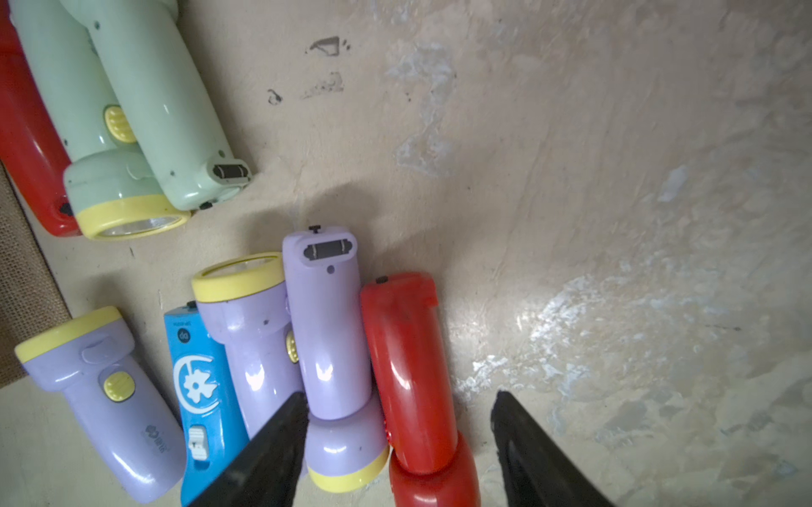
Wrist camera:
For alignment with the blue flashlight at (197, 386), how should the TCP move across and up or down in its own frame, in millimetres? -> left by 117 mm, down by 48 mm
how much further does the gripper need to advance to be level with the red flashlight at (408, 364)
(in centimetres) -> about 3.1 cm
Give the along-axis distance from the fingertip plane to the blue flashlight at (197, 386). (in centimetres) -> about 4.9 cm
